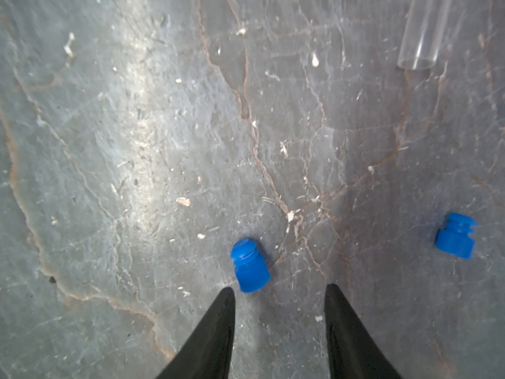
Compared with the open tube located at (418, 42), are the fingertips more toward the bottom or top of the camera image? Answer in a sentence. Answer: The fingertips are closer to the bottom edge than the open tube located at (418, 42).
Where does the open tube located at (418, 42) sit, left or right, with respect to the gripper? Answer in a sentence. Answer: In this image, the open tube located at (418, 42) sits on the gripper's right.
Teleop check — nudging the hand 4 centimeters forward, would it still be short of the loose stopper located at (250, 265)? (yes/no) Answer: No
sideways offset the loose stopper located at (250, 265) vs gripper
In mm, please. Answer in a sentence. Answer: The side-to-side move that centers the gripper on the loose stopper located at (250, 265) is 14 millimeters to the left.
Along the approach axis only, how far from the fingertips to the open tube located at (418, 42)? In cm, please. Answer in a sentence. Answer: The forward distance from the fingertips along the gripper's axis to the open tube located at (418, 42) is 5.6 centimeters.
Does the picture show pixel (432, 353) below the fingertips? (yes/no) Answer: Yes.
